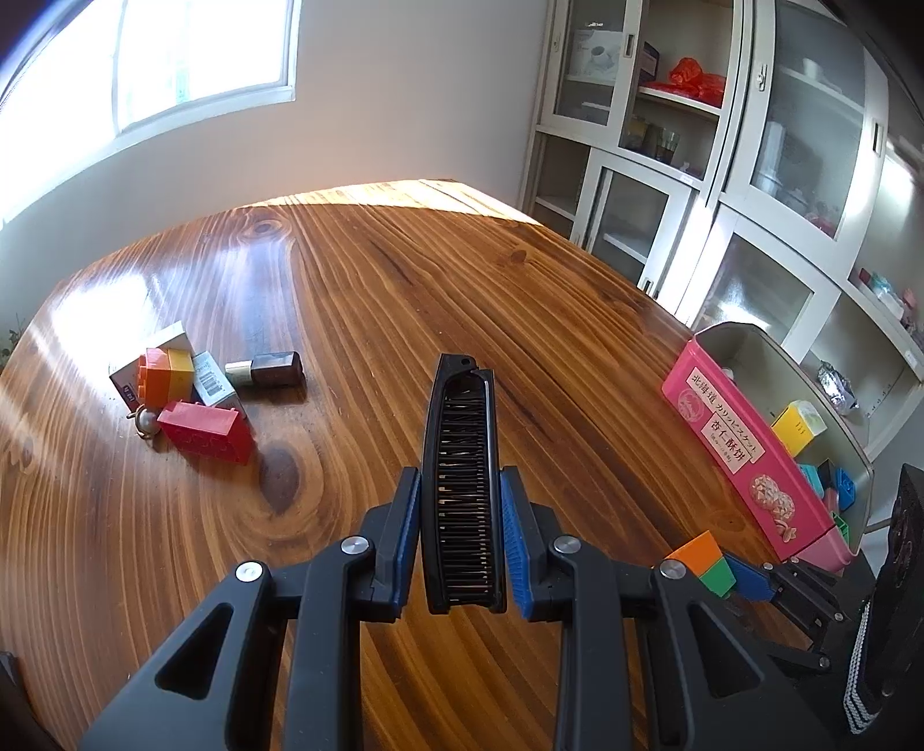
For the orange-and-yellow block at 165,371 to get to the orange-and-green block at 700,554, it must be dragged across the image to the right.
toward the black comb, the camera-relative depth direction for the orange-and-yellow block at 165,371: closer
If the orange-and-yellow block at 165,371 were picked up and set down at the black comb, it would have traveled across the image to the right.
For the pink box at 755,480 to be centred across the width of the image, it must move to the left.
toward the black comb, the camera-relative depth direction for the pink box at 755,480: closer
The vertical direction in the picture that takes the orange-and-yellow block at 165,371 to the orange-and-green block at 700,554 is down.
